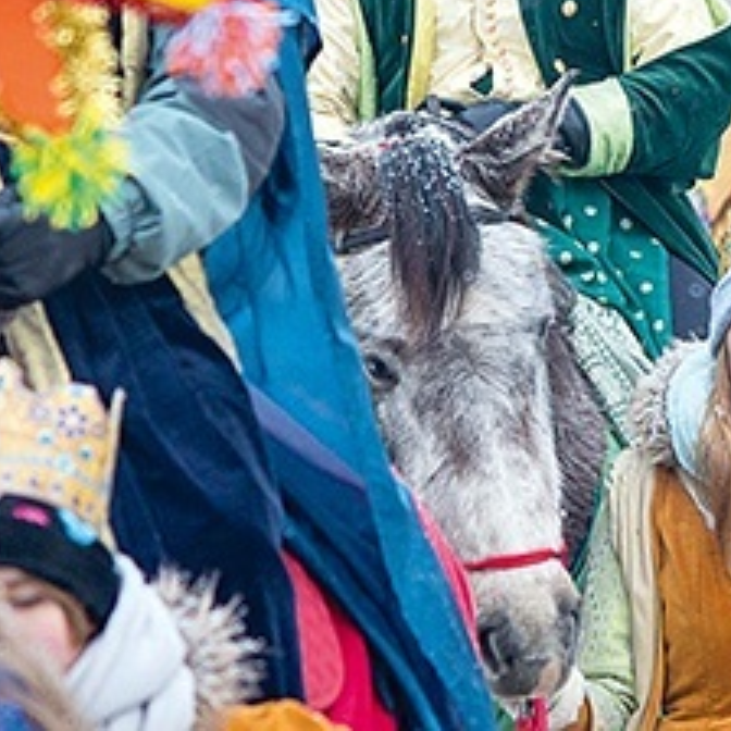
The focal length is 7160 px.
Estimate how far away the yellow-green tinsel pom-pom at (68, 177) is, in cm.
664.8
